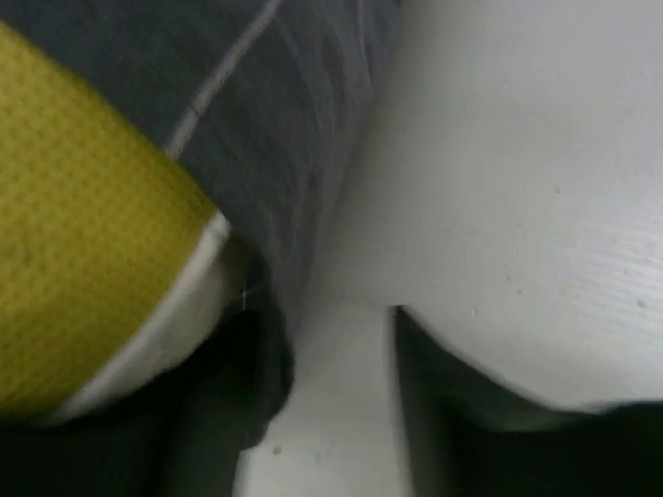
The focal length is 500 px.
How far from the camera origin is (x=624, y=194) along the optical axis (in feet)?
0.646

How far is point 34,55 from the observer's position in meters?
0.065

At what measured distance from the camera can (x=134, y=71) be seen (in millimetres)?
76

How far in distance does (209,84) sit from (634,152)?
18.0 cm

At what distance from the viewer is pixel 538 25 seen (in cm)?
22.6

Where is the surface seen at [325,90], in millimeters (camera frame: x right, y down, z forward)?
(-2, -45, 143)

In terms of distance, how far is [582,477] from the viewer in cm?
3.9

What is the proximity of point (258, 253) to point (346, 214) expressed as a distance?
15.2 cm

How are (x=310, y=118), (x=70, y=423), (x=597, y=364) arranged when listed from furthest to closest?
(x=597, y=364)
(x=310, y=118)
(x=70, y=423)

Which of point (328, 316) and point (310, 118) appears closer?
point (310, 118)

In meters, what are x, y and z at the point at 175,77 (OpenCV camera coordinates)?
(-0.026, -0.028, 0.082)

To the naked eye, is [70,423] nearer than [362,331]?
Yes

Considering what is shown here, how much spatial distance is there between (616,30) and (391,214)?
0.125 meters

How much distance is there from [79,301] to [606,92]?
0.216 meters

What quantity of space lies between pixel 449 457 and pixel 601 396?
0.484 ft

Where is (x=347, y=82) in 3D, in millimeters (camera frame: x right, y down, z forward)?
(5, -56, 171)

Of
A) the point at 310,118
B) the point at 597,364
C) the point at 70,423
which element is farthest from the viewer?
the point at 597,364

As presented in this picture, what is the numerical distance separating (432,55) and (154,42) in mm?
199

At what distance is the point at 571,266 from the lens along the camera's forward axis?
0.661 ft

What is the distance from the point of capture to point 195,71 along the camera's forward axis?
86 millimetres

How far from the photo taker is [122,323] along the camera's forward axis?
0.076m

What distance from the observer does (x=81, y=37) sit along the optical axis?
69 millimetres

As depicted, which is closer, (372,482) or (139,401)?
(139,401)
